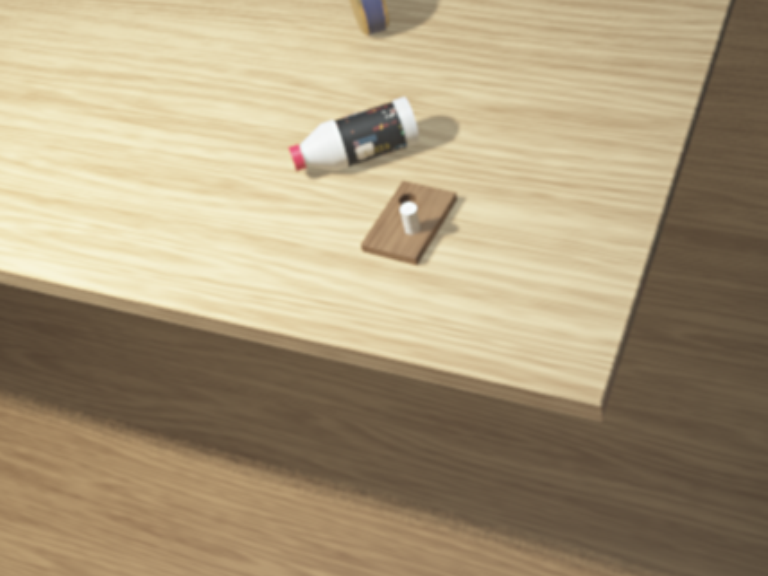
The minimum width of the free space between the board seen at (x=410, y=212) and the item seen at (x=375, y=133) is 4.9 cm.
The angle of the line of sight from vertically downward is 42°.
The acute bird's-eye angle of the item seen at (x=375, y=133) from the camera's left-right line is 16°.
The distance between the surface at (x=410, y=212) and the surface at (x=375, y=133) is 13.8 cm.
